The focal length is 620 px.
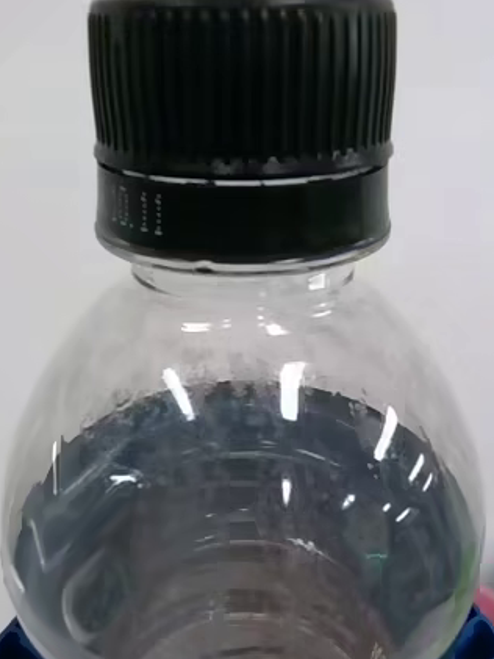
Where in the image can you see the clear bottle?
[243, 514]

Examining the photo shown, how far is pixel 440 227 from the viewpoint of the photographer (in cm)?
39.0

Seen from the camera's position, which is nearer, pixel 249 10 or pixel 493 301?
pixel 249 10

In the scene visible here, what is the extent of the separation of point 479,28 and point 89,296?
275 mm

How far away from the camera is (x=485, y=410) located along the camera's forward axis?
0.42 m

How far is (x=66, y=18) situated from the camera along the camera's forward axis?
33.3 centimetres

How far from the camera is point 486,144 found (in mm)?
387

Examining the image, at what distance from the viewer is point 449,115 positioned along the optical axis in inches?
14.95

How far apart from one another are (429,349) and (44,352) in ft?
0.78

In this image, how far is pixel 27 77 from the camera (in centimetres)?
33.3

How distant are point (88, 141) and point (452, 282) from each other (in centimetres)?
23.5

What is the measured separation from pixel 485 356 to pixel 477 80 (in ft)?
0.56

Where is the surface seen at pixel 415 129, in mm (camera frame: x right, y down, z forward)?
(100, -118, 377)

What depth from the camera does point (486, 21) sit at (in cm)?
37.5

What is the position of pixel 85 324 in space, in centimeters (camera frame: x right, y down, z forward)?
(-9.0, -0.2, 34.5)

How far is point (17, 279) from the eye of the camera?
0.35 m
